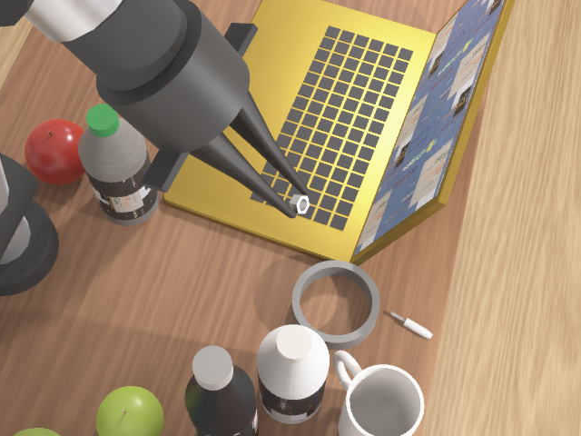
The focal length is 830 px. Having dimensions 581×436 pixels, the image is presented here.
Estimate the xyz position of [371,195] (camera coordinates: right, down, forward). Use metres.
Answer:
(0.091, -0.025, 0.933)

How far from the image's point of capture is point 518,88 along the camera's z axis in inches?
77.84

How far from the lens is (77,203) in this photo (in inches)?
36.87

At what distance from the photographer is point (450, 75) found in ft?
2.85

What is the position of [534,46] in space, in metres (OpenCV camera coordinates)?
(0.594, -0.417, 2.033)

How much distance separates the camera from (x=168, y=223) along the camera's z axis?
926mm

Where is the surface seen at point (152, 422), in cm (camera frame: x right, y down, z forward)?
(-13.1, 19.4, 77.8)

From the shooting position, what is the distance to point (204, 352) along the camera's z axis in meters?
0.62

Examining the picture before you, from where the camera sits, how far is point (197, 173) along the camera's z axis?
0.94m

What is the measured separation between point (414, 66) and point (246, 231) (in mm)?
299

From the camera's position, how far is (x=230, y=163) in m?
0.51

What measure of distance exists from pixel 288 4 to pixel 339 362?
19.23 inches

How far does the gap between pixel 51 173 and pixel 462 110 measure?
444 mm

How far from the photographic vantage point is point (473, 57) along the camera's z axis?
821mm

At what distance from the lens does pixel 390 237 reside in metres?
0.80

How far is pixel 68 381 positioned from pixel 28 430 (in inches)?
3.21

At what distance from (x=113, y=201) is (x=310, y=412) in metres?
0.30

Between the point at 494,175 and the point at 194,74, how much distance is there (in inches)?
59.77
